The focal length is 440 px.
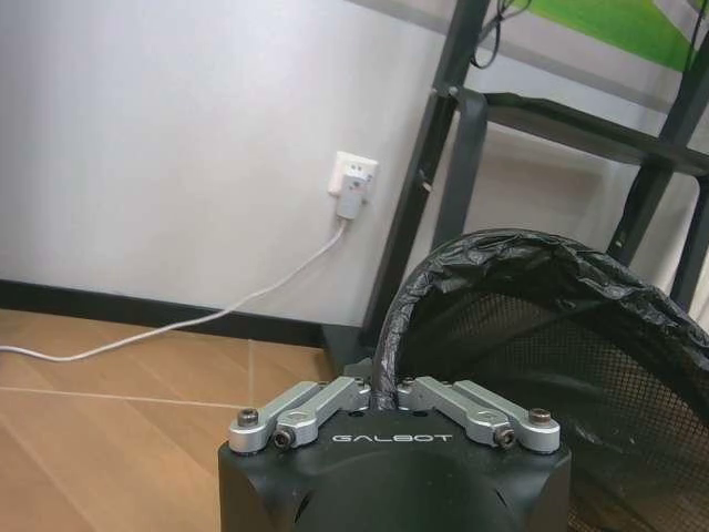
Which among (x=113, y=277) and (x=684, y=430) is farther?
(x=113, y=277)

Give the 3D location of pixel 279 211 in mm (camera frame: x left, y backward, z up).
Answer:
(156, -879, 124)

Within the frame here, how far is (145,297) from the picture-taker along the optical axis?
886 millimetres

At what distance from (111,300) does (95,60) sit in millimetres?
440

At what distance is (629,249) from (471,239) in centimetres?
89.3

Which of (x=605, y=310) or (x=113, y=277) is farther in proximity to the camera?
(x=113, y=277)

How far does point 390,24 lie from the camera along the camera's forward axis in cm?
79.6

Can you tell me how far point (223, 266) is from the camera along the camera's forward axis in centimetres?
89.6

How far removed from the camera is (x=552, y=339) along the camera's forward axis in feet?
0.86

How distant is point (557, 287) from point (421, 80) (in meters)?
0.71

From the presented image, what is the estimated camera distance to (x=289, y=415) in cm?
14.9

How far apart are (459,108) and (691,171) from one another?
1.542 feet

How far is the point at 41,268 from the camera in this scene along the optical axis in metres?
0.82

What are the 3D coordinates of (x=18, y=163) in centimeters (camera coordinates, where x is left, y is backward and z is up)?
(59.2, -75.3, 19.0)

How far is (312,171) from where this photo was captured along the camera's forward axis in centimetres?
86.3

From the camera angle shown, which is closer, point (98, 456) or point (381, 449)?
point (381, 449)

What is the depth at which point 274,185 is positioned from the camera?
858 millimetres
